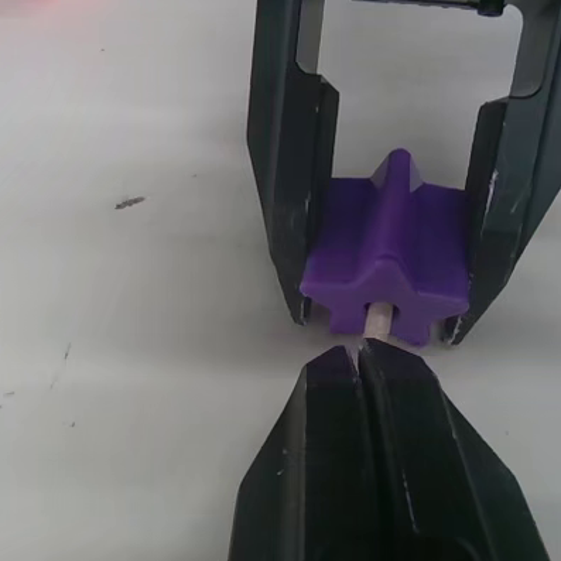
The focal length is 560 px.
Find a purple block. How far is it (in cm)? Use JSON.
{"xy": [390, 262], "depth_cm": 10.5}
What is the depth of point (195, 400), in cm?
12.0
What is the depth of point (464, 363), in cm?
12.4
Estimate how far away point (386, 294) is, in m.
0.111
